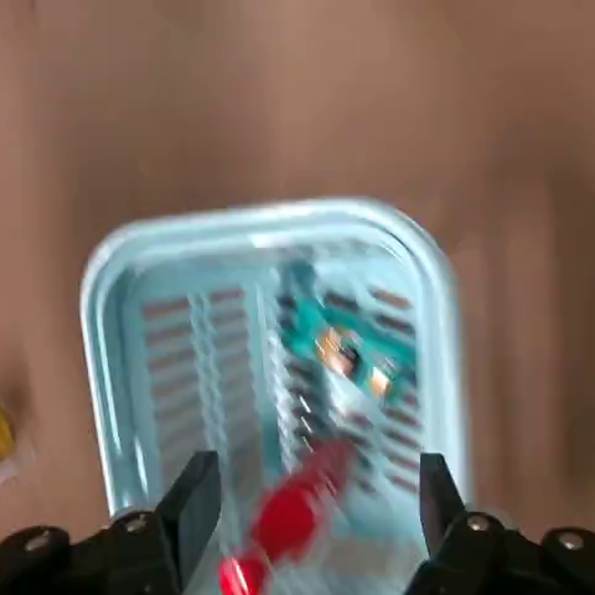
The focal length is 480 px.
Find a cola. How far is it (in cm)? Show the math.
Position in the image: (284, 515)
Opposite edges: (263, 501), (314, 536)
Span in the image = √((314 − 263)² + (536 − 501)²) = 62 px
Real span ≈ 4.5 cm
Distance from the camera = focal length × real span ÷ span in the image = 480 × 4.5 ÷ 62 = 34.8 cm
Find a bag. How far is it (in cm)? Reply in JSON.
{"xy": [340, 347], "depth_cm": 44.7}
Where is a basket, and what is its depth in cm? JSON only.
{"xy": [272, 236], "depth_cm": 26.4}
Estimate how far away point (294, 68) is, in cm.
43.0
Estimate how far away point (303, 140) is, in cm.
43.6
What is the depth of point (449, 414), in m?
0.244
